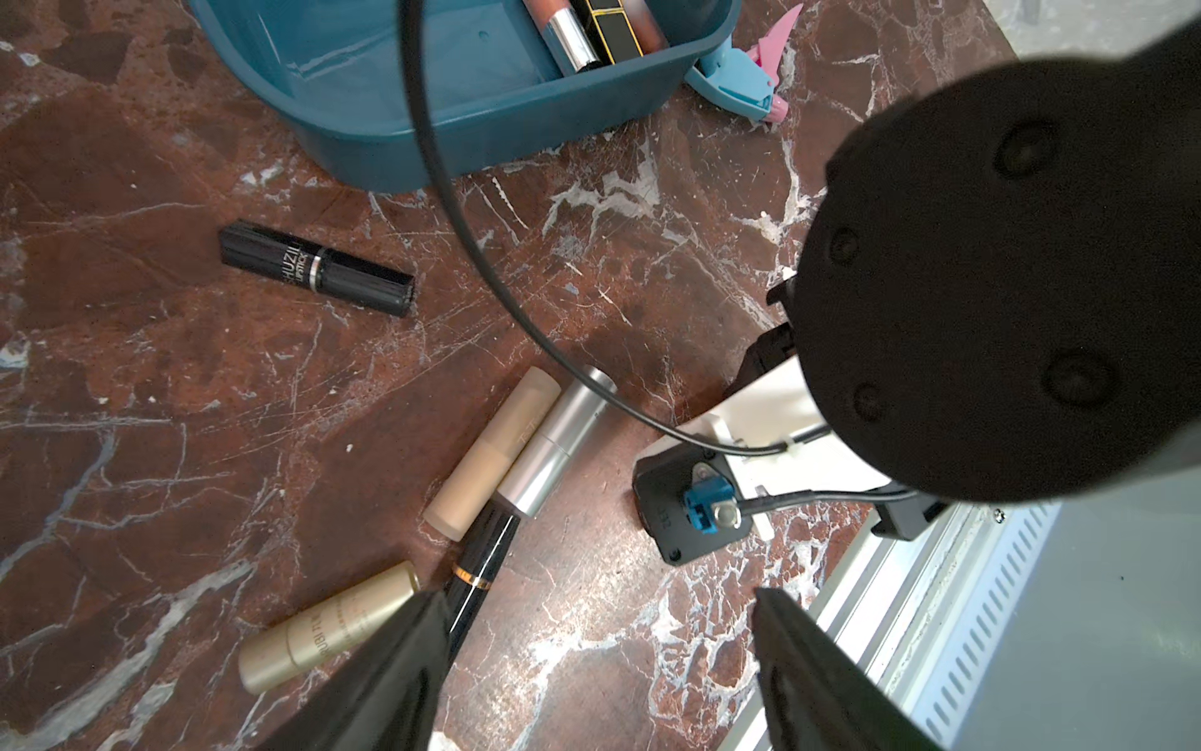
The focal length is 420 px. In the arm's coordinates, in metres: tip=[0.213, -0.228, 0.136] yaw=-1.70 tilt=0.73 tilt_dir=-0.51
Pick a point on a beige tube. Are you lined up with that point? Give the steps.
Beige tube: at (477, 475)
Where the gripper would land if lowered vertically: (519, 529)
Error right in the image ≈ -0.023 m
Error up in the image ≈ 0.025 m
Image right, in the arm's axes = (cos(yaw), sin(yaw)) = (cos(-1.70), sin(-1.70)) = (-0.129, -0.992)
Image up, in the arm's axes = (-sin(yaw), cos(yaw)) = (0.992, -0.129)
Move = error right * image right + error up * image up = -0.023 * (-0.129, -0.992) + 0.025 * (0.992, -0.129) = (0.028, 0.020) m
Goal = tip + move = (0.213, -0.228) + (0.028, 0.020) = (0.241, -0.208) m
Length of the move = sqrt(0.028^2 + 0.020^2) = 0.034 m
Lined up (within 0.02 m)? 0.034 >= 0.02, so no
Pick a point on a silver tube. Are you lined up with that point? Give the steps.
Silver tube: at (535, 473)
Where the gripper would land if lowered vertically: (519, 529)
Error right in the image ≈ 0.004 m
Error up in the image ≈ 0.026 m
Image right, in the arm's axes = (cos(yaw), sin(yaw)) = (cos(-1.70), sin(-1.70)) = (-0.129, -0.992)
Image up, in the arm's axes = (-sin(yaw), cos(yaw)) = (0.992, -0.129)
Move = error right * image right + error up * image up = 0.004 * (-0.129, -0.992) + 0.026 * (0.992, -0.129) = (0.025, -0.007) m
Goal = tip + move = (0.213, -0.228) + (0.025, -0.007) = (0.238, -0.235) m
Length of the move = sqrt(0.025^2 + (-0.007)^2) = 0.026 m
Lined up (within 0.02 m)? 0.026 >= 0.02, so no
